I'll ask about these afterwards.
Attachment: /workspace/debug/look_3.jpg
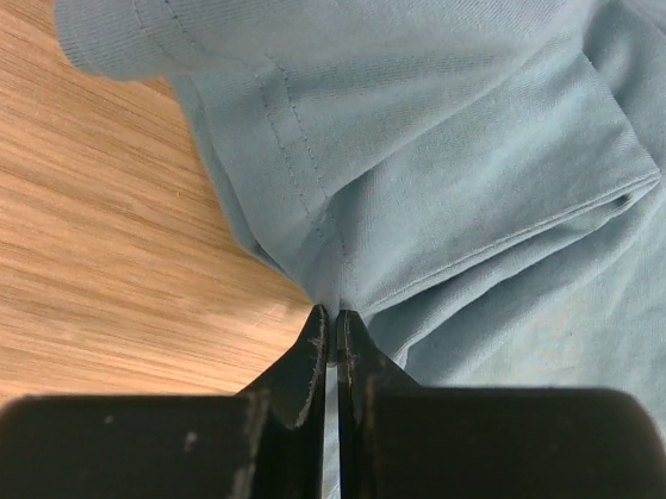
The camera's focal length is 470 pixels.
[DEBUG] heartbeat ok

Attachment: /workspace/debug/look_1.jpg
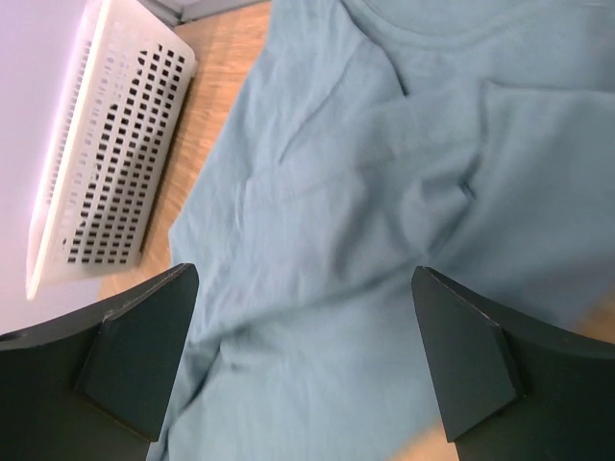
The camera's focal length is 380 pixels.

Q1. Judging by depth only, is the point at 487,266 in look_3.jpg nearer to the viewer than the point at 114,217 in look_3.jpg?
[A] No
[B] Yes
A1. A

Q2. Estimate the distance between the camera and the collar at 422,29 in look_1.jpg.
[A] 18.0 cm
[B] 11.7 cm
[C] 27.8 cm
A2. A

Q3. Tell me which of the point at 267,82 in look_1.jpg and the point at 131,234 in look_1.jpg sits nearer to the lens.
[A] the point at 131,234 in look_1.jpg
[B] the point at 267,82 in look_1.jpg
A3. B

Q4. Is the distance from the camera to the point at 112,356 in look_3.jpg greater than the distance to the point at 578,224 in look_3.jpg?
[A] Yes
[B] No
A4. B

